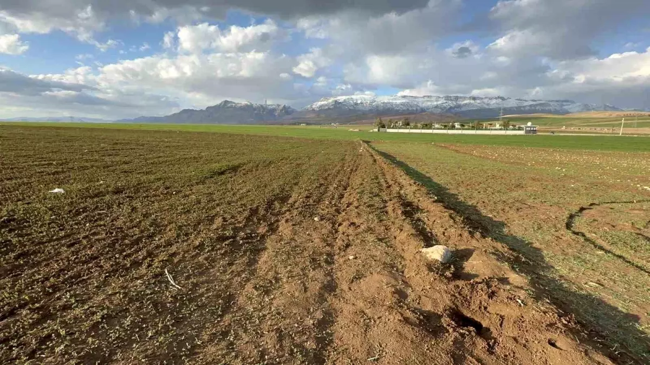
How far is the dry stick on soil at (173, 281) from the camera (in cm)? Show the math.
Endpoints: (165, 268), (181, 289)
Real size ≈ 41.6 cm
Size in the image = √((181 − 165)² + (289 − 268)²) = 26 px
Focal length ≈ 320 px
Depth = focal length × real size / size in the image = 320 × 41.6 / 26 = 512.0 cm
